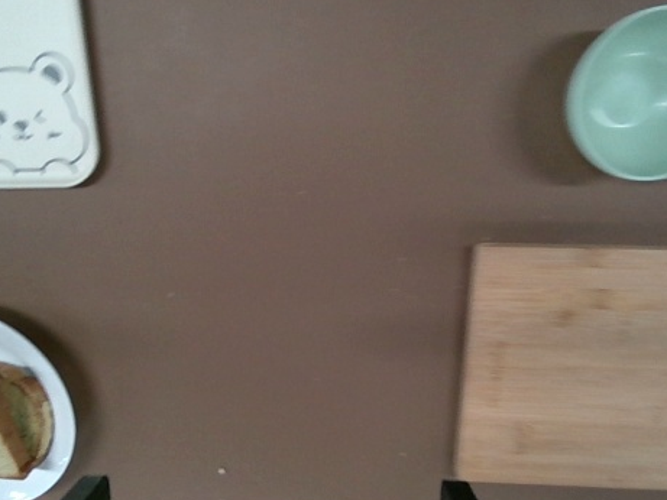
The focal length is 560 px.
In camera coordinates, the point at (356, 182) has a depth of 49 cm.
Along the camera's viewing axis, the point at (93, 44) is 47 cm out.
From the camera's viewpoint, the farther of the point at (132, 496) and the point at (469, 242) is the point at (132, 496).
